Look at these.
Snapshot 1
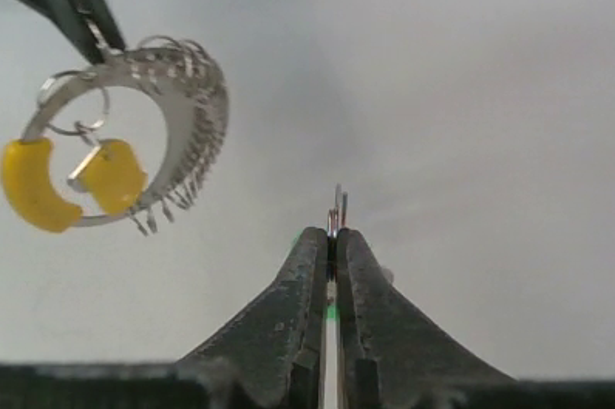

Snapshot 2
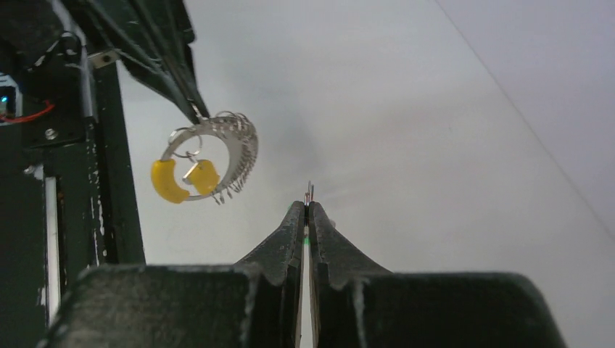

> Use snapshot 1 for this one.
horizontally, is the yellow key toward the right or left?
left
